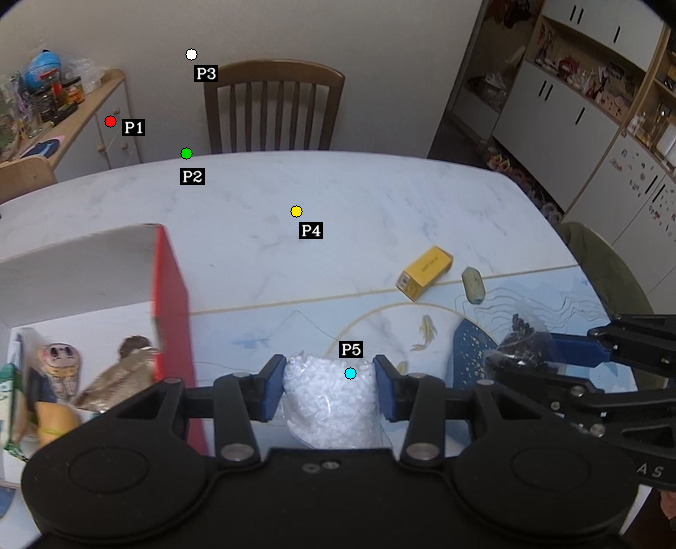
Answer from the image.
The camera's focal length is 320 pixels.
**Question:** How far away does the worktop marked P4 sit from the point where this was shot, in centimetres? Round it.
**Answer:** It's about 42 cm away.

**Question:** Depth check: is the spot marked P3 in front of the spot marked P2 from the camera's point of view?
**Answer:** Yes

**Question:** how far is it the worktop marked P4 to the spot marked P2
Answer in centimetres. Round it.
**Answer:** It's about 91 cm.

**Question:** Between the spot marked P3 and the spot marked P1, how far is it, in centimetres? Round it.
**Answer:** Looks like 35 cm.

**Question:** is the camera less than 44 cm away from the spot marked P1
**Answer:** No

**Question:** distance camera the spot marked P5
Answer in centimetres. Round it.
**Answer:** It's 13 cm away.

